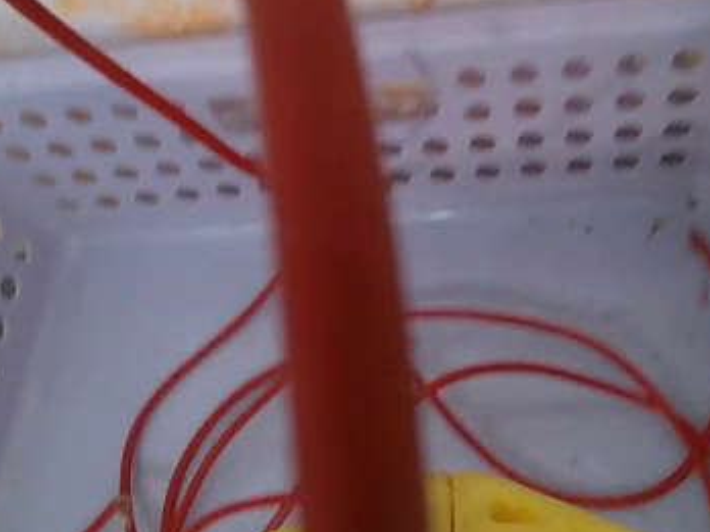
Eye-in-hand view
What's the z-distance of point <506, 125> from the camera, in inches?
Around 9.3 inches
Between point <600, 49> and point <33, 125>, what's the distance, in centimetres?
Around 17.2 centimetres
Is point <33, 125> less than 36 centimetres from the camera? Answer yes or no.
Yes
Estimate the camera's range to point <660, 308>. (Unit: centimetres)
Around 23.9 centimetres
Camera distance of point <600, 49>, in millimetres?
Around 206 millimetres
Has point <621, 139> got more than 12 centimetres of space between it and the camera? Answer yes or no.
Yes
